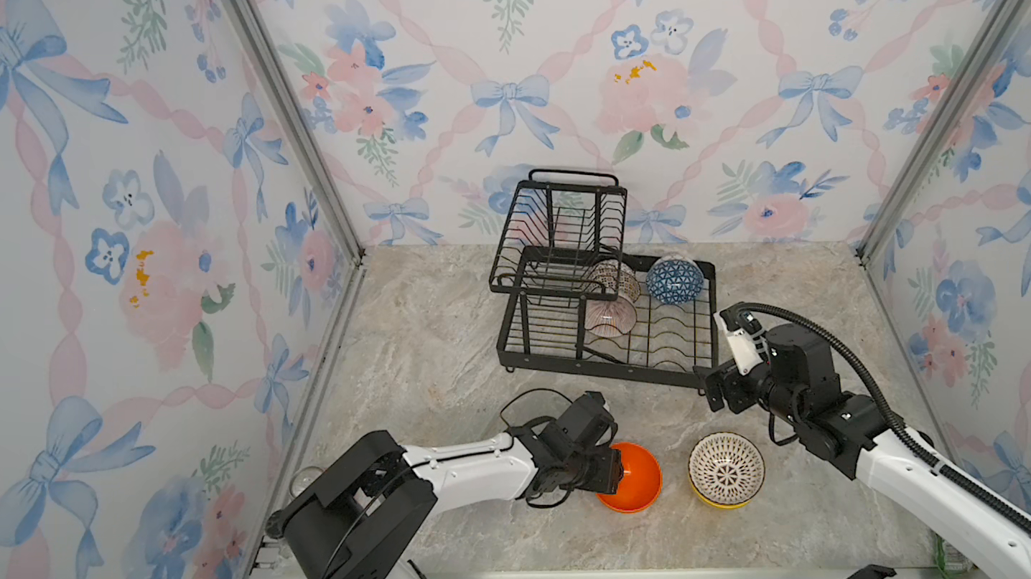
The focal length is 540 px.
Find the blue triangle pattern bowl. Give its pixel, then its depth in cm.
(672, 280), 113.3 cm
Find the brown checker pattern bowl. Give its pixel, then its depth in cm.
(623, 283), 111.4 cm
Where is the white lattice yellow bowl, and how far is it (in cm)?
(725, 469), 86.8 cm
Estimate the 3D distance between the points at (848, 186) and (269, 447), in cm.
123.4
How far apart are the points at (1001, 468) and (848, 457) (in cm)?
52.0
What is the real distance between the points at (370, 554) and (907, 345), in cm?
111.0
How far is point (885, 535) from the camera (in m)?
0.843
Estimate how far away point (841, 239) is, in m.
1.260
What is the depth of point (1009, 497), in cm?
85.6
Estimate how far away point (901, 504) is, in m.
0.530
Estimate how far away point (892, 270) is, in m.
1.193
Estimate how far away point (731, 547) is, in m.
0.832
